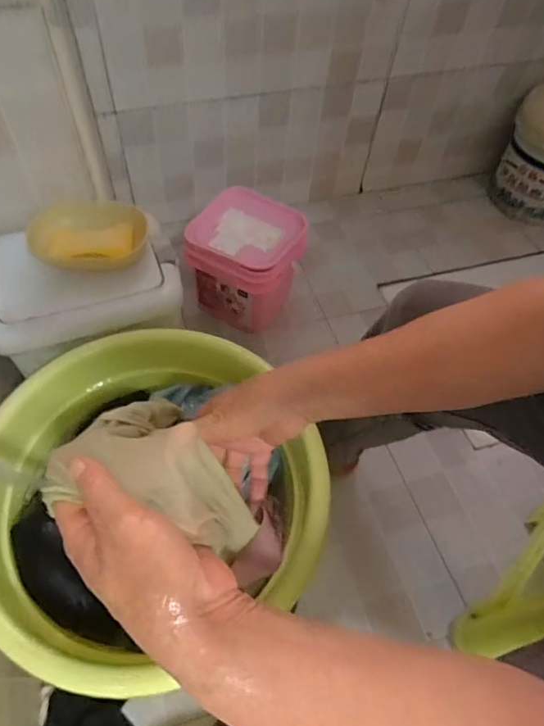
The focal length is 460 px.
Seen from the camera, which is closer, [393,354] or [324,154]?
[393,354]

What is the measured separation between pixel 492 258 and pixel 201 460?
1069 millimetres

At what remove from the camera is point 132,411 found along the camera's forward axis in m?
0.407

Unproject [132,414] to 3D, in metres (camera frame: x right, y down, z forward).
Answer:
(-0.126, 0.044, 0.404)

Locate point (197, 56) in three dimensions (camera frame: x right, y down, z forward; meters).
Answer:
(-0.145, -0.577, 0.842)

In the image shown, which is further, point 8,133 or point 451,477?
point 451,477

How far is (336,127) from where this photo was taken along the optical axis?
1069mm

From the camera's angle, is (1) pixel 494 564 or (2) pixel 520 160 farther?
(2) pixel 520 160

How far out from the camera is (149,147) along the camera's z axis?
3.175ft

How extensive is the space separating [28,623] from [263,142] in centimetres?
99.6

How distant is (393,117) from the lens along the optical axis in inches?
43.00

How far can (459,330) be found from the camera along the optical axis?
1.166 feet

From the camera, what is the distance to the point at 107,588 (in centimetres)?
22.4

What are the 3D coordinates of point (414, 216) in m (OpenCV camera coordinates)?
(0.361, -0.381, 1.216)

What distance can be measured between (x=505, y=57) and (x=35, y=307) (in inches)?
44.05

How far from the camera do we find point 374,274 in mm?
1081

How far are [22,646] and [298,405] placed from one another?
299 millimetres

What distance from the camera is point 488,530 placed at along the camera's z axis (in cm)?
77.3

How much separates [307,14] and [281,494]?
0.861 meters

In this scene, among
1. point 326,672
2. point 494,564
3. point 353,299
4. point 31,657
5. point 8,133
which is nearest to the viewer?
point 326,672

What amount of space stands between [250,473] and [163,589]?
20.8 centimetres

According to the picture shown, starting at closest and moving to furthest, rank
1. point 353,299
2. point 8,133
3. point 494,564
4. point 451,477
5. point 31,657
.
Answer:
point 31,657 → point 8,133 → point 494,564 → point 451,477 → point 353,299

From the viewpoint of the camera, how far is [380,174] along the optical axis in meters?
1.196
